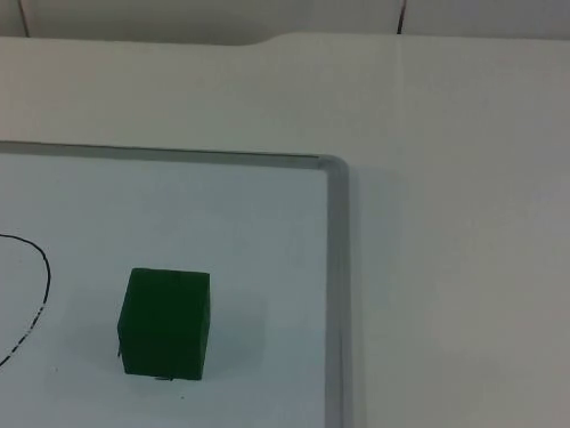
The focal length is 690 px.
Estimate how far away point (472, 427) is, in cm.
40.1
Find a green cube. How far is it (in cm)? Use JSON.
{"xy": [163, 325], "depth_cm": 39.5}
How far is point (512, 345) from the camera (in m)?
0.44
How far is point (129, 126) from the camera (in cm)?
61.3
